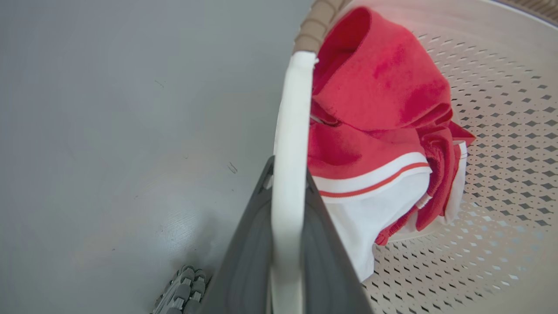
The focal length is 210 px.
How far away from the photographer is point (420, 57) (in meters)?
0.129

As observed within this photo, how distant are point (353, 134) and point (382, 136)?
0.029m

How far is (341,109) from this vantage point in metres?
0.121

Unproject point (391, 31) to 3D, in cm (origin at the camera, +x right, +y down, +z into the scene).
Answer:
(6.4, -6.8, 11.9)

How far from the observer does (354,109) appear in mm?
125

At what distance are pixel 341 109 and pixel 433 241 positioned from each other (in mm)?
211

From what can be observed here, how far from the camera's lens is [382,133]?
0.476 feet

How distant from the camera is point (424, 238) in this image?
231 millimetres

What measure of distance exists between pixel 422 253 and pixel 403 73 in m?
0.201

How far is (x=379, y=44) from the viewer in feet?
0.384

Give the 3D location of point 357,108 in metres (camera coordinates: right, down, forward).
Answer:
(0.047, -0.025, 0.125)

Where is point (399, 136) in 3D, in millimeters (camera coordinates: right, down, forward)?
(84, -10, 147)

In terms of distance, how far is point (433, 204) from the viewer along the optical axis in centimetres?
21.1

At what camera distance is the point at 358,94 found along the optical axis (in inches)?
4.81

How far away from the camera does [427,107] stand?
136 mm
